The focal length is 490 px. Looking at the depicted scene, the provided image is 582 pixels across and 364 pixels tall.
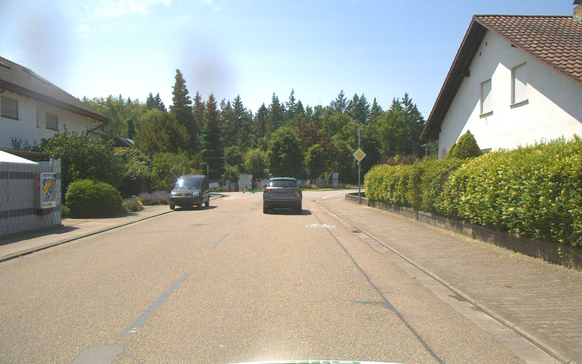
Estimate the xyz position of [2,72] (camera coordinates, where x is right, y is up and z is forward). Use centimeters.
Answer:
(-1376, 476, 2295)

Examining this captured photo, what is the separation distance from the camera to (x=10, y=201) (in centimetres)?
1331

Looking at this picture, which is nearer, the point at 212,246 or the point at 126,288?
the point at 126,288

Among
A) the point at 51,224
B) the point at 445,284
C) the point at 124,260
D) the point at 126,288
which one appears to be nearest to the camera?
the point at 126,288

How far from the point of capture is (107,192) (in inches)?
795

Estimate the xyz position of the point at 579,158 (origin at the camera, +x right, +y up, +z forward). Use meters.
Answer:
(4.41, 0.30, 7.61)

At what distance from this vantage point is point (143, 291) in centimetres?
673

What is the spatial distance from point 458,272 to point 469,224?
4734mm

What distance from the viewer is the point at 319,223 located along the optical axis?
17.5 m

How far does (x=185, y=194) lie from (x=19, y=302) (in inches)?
763

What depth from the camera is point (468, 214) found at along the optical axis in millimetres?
11848

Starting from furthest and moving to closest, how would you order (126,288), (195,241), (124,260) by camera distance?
1. (195,241)
2. (124,260)
3. (126,288)

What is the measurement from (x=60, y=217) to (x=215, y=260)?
9410 millimetres

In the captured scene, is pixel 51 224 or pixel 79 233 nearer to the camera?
pixel 79 233

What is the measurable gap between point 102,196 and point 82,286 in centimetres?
1367

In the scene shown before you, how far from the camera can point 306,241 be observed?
12233mm

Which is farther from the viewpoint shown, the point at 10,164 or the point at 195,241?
the point at 10,164

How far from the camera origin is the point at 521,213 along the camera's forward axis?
9280 millimetres

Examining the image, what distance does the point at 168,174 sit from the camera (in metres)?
35.3

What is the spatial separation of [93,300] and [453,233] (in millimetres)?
9715

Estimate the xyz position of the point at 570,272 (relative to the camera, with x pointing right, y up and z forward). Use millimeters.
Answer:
(4285, -1388, 7642)

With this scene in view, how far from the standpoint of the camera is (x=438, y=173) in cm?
1445

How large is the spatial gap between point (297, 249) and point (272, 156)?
6516cm
